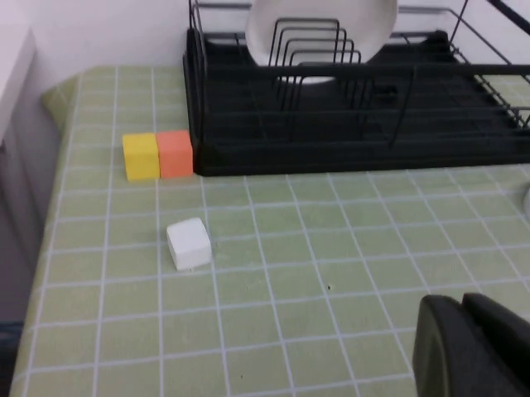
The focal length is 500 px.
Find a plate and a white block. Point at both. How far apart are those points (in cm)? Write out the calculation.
Plate: pixel (306, 41), depth: about 69.1 cm
White block: pixel (188, 240), depth: about 44.2 cm
Gap in the image plane: about 28.6 cm
Depth gap = 69.1 - 44.2 = 24.9 cm
Distance = sqrt(gap in the image plane^2 + depth gap^2) = sqrt(28.6^2 + 24.9^2) = 37.9 cm
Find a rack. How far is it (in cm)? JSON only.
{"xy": [418, 107], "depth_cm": 66.5}
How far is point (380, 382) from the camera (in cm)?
38.2
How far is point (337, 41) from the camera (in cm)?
69.1
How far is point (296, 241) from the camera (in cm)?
48.6
